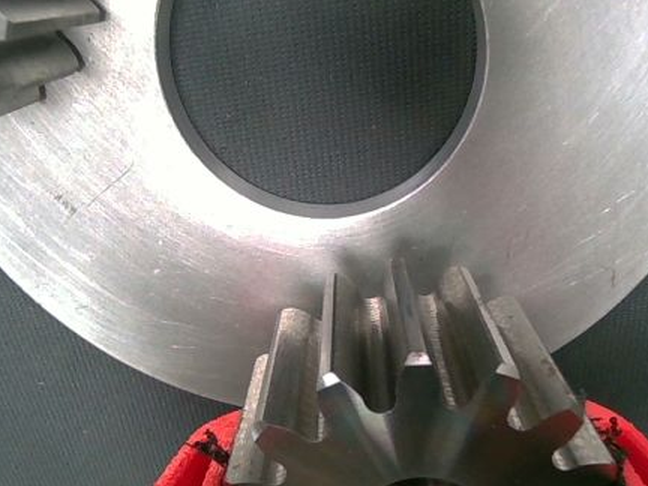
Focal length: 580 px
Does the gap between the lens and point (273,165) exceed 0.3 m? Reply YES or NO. NO
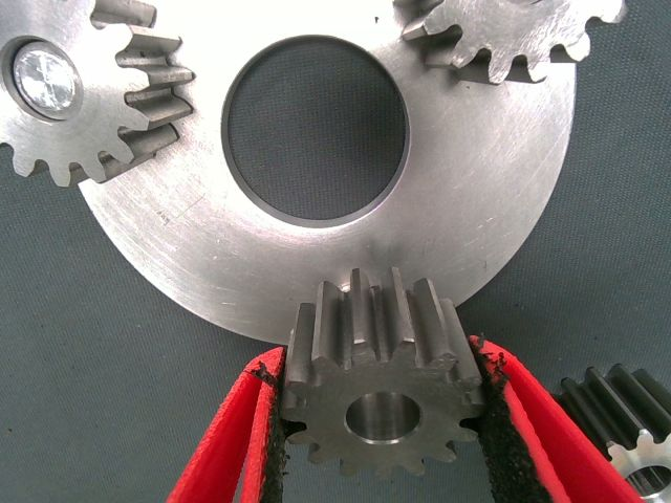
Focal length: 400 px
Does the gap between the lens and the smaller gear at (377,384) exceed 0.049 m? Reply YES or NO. YES
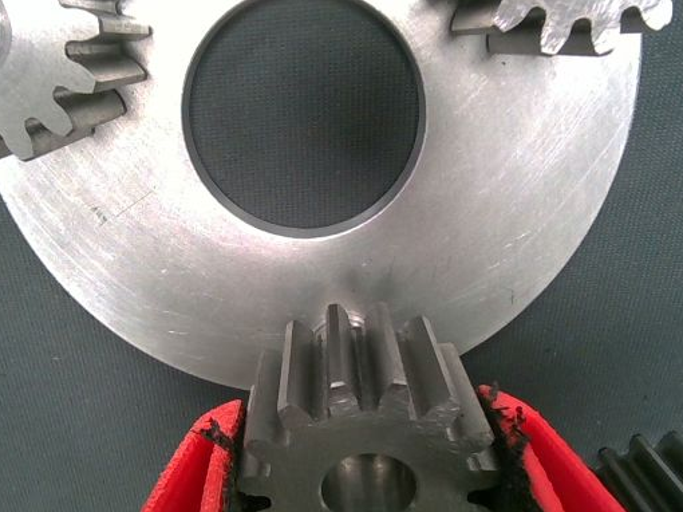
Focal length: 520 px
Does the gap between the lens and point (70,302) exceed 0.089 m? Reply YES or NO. YES
